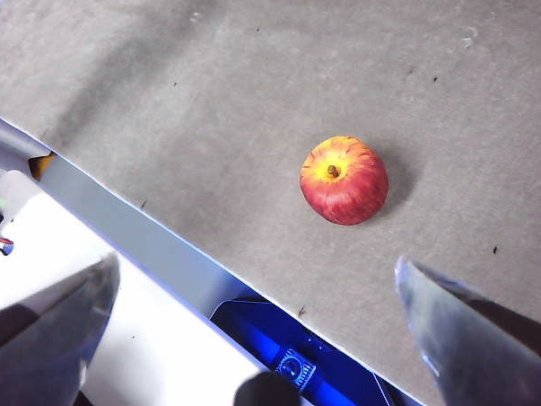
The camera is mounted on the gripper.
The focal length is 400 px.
Is the pointing axis of your fingers within 1.3 inches of the apple at column 344, row 180?
nope
i need the depth for the apple at column 344, row 180
Use inches.
approx. 12.4 inches
